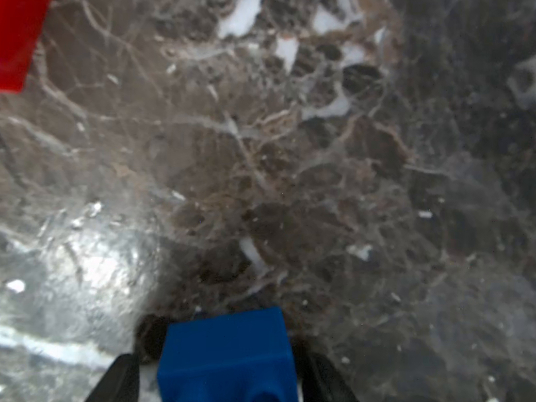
- How far am I from the dark blue lego brick at <227, 387>, measured at the fingertips in inches?
- About 0.7 inches.
